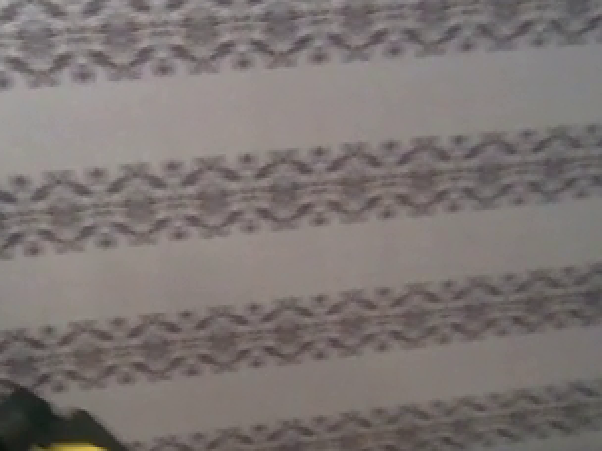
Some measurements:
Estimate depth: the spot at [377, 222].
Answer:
Around 68.0 cm.
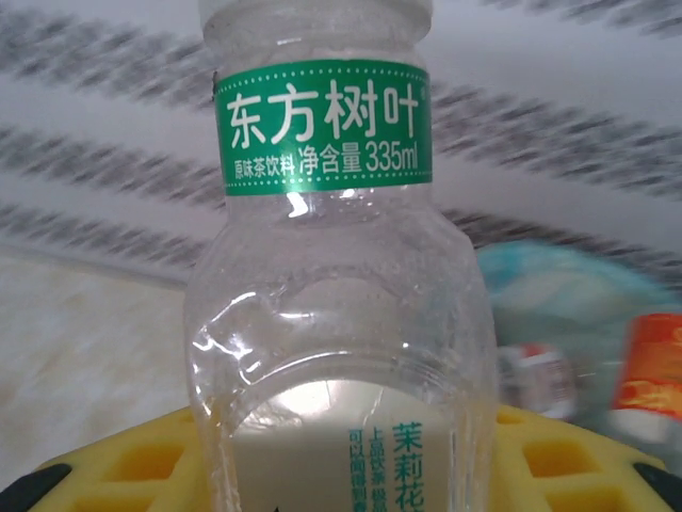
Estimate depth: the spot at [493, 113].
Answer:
Around 36.8 cm.
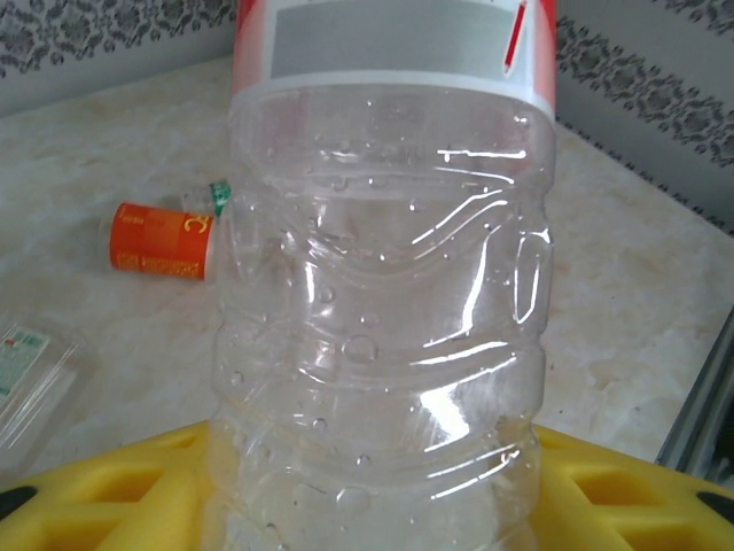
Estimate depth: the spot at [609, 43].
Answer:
Around 66.3 cm.
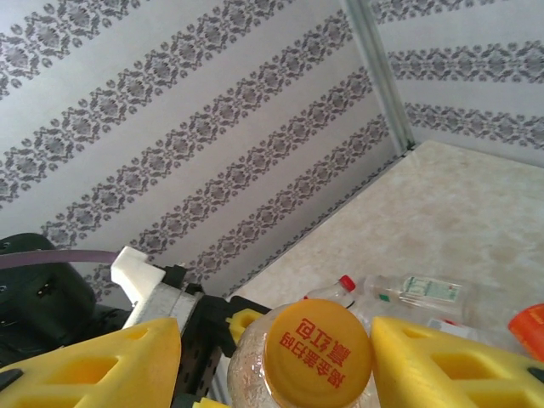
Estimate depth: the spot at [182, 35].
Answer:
Around 61.4 cm.
